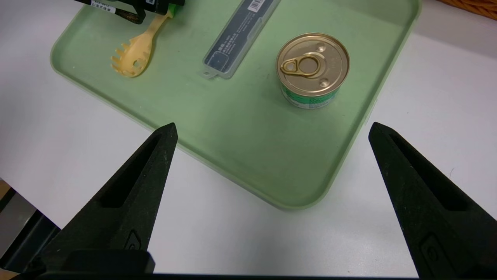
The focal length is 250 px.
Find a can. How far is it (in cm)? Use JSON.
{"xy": [313, 60], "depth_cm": 23.4}
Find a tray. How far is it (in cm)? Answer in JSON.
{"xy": [275, 145], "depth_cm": 25.4}
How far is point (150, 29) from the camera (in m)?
0.30
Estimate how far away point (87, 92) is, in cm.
30.8
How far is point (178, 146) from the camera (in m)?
0.27
